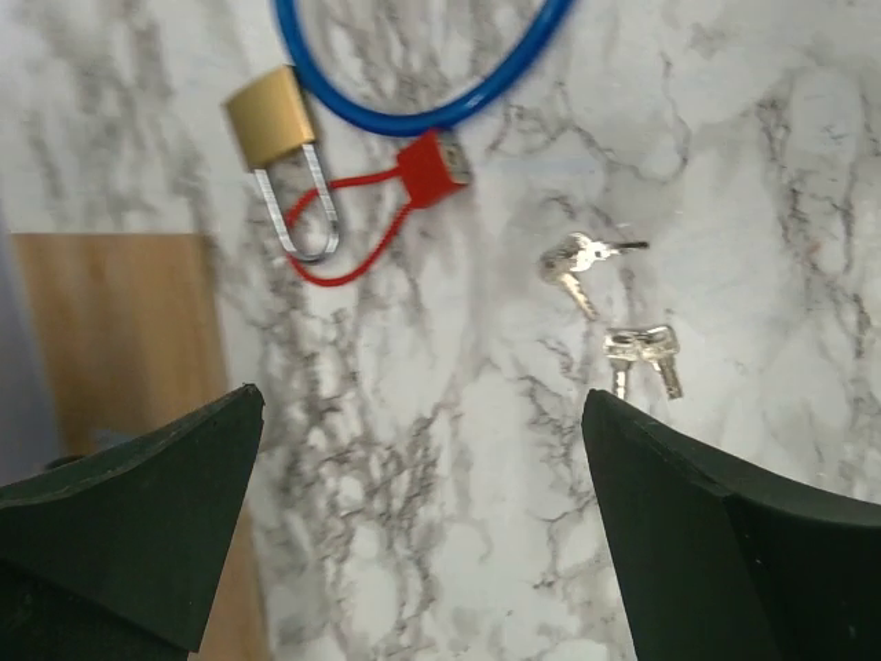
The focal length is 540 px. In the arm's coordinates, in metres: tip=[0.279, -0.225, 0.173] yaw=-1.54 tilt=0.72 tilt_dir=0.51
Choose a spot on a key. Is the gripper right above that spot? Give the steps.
Key: pixel (658, 340)
Spot straight below the gripper: (547, 300)
Offset right in the image: about 0.060 m
Offset up in the image: about -0.017 m
Image right, in the arm's axes = (cos(yaw), sin(yaw)) = (cos(-1.54), sin(-1.54)) = (0.031, -1.000)
Image up, in the arm's axes = (-sin(yaw), cos(yaw)) = (1.000, 0.031)
Move = offset right * image right + offset up * image up = 0.060 * (0.031, -1.000) + (-0.017) * (1.000, 0.031) = (-0.015, -0.061) m
Target = tip + move = (0.279, -0.225) + (-0.015, -0.061) = (0.264, -0.286) m
Distance to move = sqrt((-0.015)^2 + (-0.061)^2) = 0.063 m
Lined up (within 0.02 m)? 0.063 >= 0.02, so no
